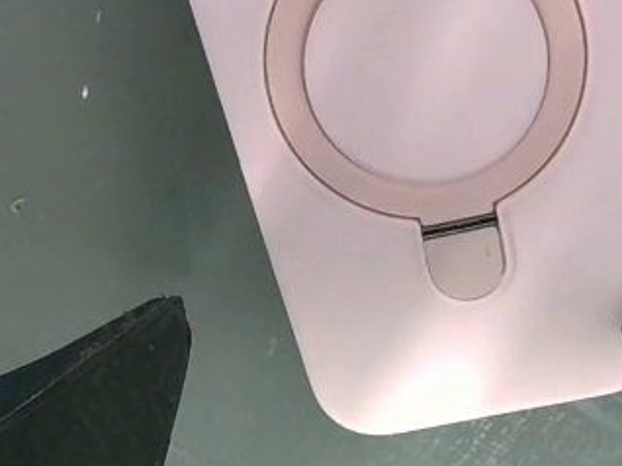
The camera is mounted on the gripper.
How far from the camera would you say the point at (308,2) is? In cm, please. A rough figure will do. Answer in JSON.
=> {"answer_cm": 13}
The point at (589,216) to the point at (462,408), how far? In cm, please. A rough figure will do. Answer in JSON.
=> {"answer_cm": 5}
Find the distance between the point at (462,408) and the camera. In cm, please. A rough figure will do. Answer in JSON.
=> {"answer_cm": 16}
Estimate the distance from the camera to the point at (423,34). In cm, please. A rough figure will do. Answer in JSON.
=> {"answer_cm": 13}
